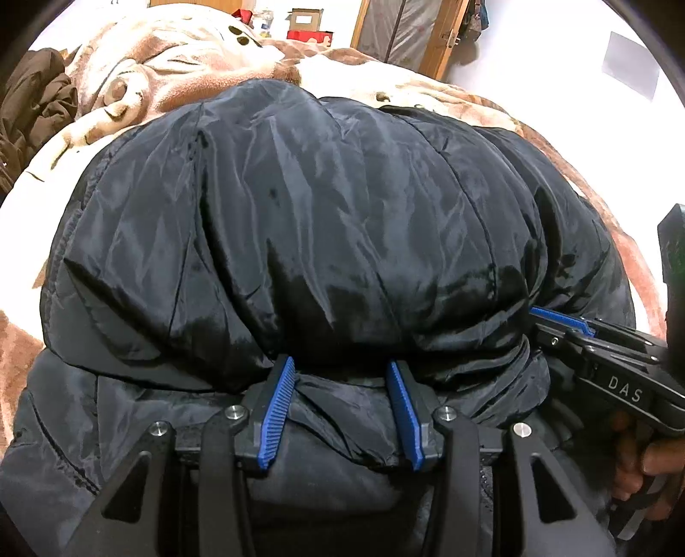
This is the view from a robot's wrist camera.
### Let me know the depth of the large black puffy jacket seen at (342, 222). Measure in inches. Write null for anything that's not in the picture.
3.6 inches

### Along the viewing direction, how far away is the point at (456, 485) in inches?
1.8 inches

